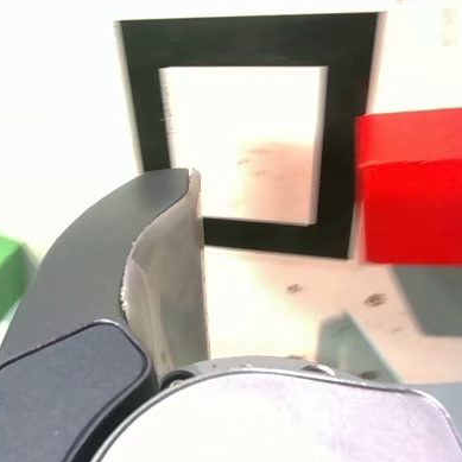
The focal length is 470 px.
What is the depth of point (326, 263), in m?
0.22
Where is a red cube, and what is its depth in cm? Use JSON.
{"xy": [431, 166], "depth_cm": 13.6}
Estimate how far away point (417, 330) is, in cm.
22.4
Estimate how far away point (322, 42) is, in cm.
16.3
